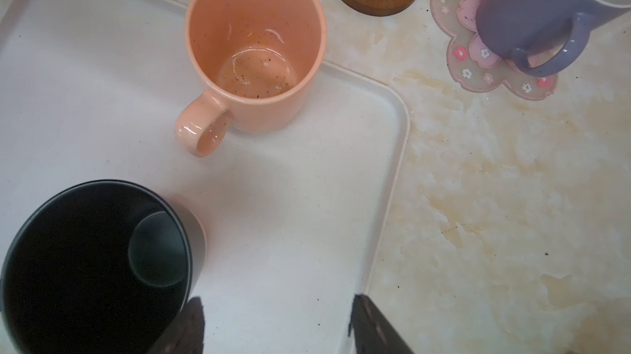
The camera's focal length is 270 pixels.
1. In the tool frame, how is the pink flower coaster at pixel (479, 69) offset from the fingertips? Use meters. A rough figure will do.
Right by 0.21 meters, up by 0.04 meters, forward by 0.23 meters.
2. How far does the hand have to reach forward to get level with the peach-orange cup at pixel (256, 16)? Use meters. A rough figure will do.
0.18 meters.
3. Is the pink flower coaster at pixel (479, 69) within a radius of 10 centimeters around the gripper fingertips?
No.
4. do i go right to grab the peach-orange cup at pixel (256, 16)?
No.
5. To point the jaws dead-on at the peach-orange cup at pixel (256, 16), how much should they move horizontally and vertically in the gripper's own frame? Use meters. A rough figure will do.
Left by 0.02 meters, up by 0.09 meters.
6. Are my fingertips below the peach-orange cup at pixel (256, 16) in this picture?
Yes.
